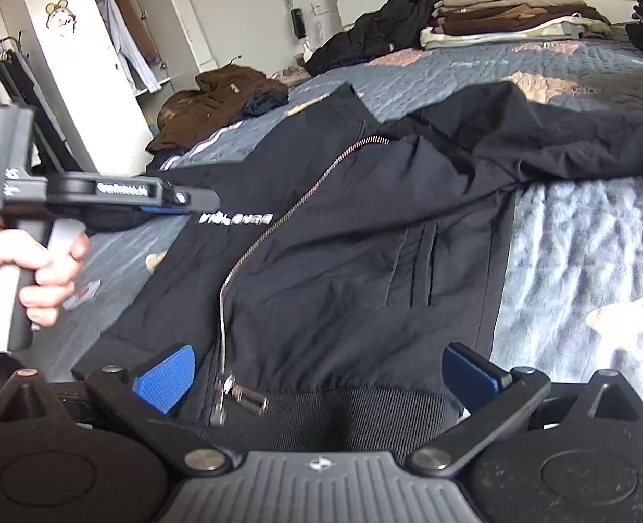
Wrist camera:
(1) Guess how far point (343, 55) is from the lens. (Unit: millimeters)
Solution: Around 1390 millimeters.
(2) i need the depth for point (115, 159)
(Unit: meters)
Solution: It's 1.87 meters away.
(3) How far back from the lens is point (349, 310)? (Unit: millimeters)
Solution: The camera is 299 millimeters from point (349, 310).
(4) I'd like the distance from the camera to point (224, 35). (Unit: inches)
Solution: 86 inches or so.
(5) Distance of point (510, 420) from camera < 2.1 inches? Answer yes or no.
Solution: No.
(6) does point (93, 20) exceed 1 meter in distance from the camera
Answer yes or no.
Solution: Yes.
